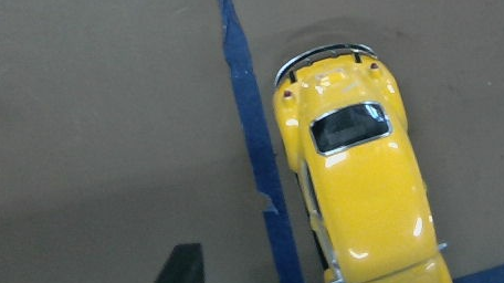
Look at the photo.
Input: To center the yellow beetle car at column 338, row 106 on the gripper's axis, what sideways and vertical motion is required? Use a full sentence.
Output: The lateral and vertical move bringing the gripper in line with the yellow beetle car is 0.2 inches to the left and 1.6 inches up.
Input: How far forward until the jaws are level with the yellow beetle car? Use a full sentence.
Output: The gripper's remaining advance to be level with the yellow beetle car is 1.1 inches.
